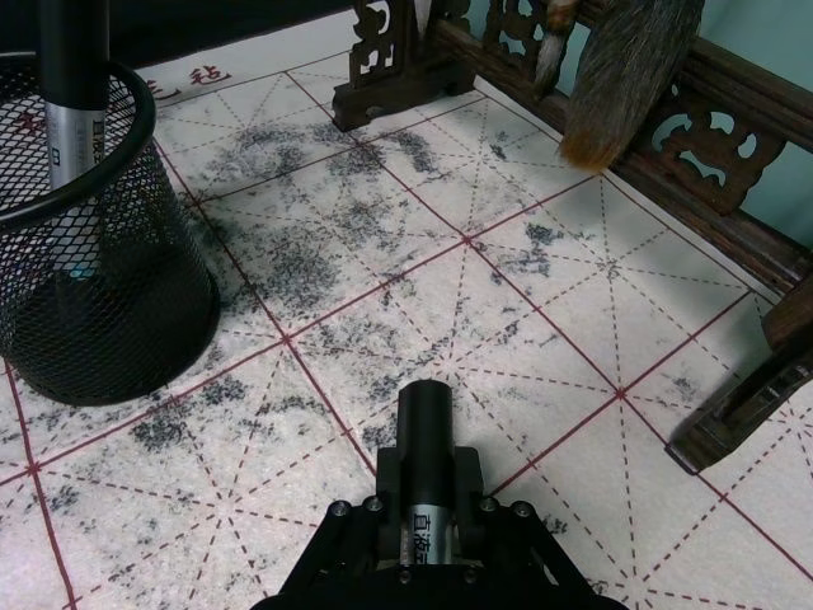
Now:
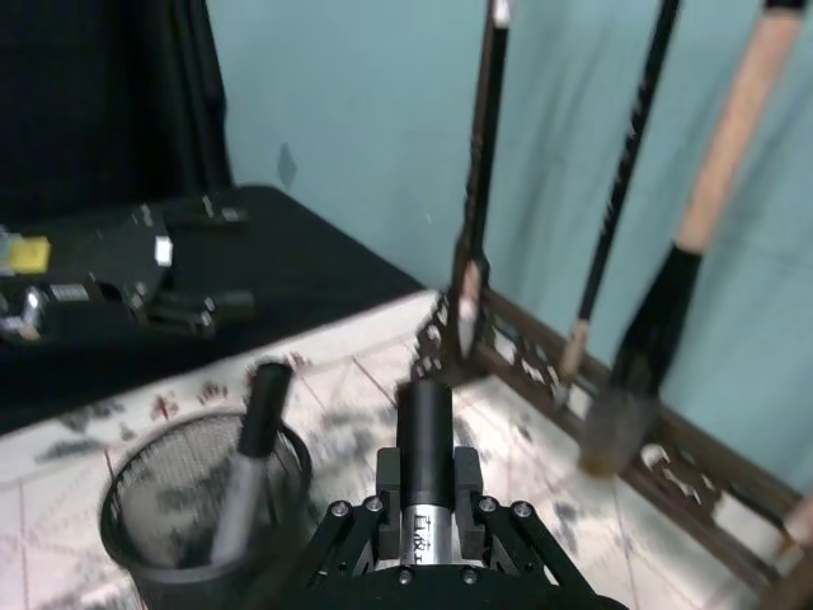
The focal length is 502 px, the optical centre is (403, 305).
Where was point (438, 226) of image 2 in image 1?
out of view
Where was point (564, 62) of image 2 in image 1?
out of view
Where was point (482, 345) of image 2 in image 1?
[445, 20]
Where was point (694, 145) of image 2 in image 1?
out of view
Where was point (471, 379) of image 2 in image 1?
[435, 91]
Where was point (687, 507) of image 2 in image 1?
[704, 196]
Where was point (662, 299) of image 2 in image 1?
out of view
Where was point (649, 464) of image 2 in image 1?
[659, 142]
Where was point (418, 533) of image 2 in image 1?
moved
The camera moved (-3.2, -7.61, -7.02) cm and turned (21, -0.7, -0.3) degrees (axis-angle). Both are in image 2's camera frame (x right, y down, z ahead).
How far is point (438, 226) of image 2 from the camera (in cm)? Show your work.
Same point in image 1: out of view, so can't triangulate
Depth ~ 53.7 cm
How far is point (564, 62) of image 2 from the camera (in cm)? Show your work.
Same point in image 1: out of view, so can't triangulate
Depth ~ 36.6 cm
